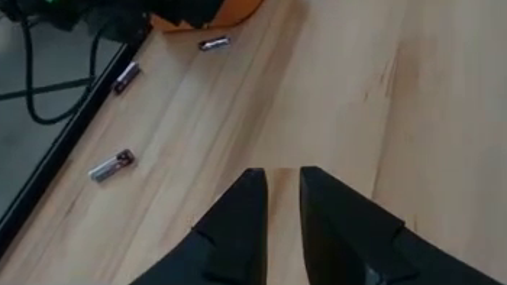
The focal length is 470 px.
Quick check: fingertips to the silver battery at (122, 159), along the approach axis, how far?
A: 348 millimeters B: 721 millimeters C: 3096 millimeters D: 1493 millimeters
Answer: A
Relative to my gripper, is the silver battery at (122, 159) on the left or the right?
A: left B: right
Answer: A
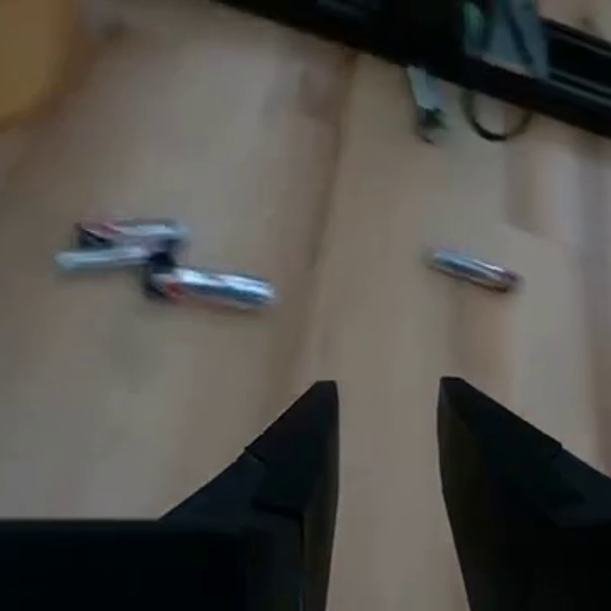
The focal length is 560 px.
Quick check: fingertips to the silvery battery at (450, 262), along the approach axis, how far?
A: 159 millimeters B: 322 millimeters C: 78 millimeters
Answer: A
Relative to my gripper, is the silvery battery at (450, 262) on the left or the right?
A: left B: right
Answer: B
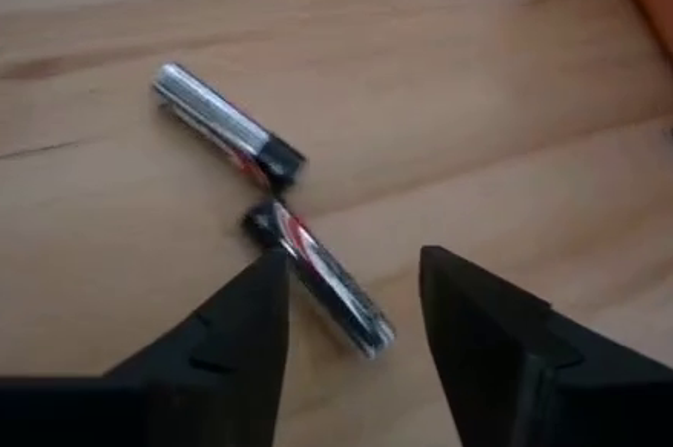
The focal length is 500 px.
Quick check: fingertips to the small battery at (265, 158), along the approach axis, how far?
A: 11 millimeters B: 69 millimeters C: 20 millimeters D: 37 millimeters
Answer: D
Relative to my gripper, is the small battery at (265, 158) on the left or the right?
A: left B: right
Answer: A
